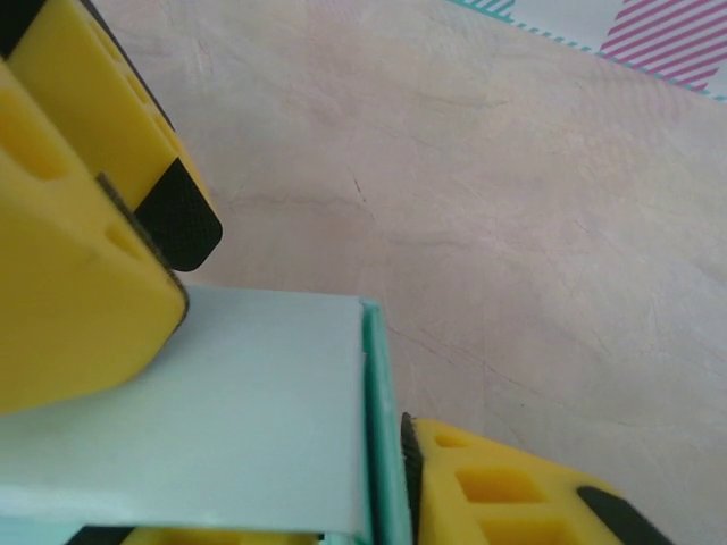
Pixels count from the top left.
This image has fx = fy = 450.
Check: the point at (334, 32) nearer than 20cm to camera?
No.
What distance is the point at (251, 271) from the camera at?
About 21cm.
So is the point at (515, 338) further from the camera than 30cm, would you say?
No.
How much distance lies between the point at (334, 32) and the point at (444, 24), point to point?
About 10cm.
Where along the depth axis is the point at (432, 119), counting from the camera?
About 29cm.
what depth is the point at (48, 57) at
About 10cm.
